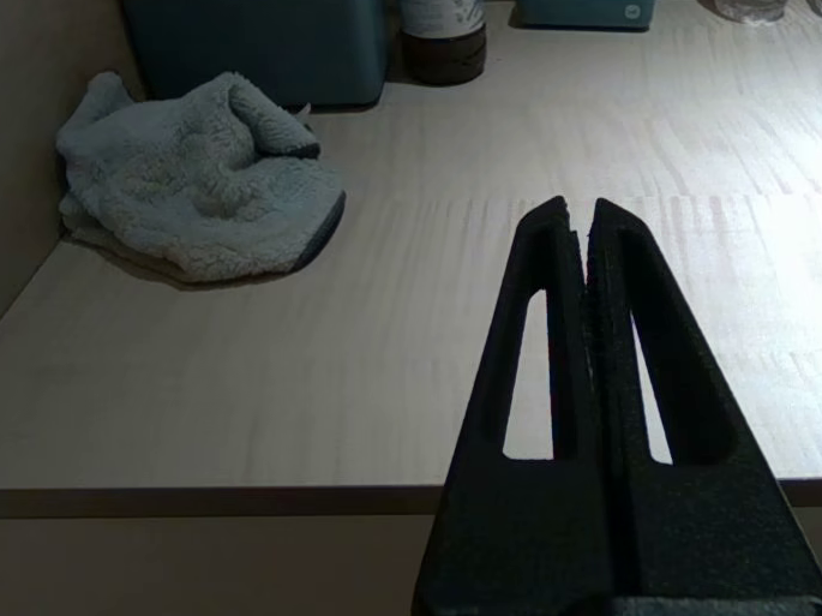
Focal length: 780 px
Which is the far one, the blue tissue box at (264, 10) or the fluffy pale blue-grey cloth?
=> blue tissue box
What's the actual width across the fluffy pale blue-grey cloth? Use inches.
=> 6
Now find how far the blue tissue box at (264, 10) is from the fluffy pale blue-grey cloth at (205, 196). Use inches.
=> 6
